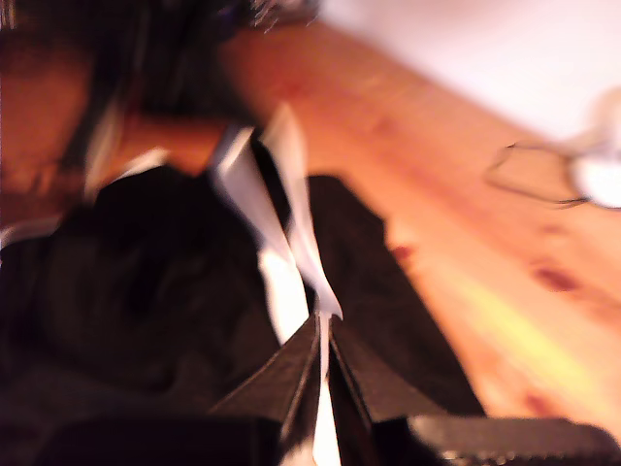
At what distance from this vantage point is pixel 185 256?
1.285ft

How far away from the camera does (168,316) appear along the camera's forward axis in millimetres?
350

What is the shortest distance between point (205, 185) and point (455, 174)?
0.958 feet

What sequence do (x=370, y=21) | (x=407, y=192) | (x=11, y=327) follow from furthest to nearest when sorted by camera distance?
(x=370, y=21) → (x=407, y=192) → (x=11, y=327)

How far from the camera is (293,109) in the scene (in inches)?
23.68

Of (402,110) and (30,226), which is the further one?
(402,110)

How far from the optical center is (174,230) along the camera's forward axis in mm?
411

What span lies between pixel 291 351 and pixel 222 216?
1.112 feet

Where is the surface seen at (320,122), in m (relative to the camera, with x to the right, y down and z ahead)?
(0.006, -0.146, 0.584)

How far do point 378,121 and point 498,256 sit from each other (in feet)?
0.835

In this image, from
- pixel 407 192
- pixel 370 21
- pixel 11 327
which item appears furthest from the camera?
pixel 370 21

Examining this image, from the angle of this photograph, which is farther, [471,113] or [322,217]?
[471,113]

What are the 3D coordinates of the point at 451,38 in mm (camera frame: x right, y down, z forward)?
(201, -290, 661)

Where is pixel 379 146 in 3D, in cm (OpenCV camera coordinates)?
(8.0, -11.0, 55.7)

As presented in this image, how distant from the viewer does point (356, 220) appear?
0.405 meters

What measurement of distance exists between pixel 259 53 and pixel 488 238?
472mm

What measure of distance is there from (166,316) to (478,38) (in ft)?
1.842

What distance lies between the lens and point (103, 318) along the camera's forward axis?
345mm

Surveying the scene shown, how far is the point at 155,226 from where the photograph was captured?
16.23 inches

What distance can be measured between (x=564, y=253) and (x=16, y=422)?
488 millimetres

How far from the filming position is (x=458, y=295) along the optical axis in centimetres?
40.1

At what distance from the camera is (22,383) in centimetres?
30.6

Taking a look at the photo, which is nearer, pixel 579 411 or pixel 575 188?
pixel 579 411
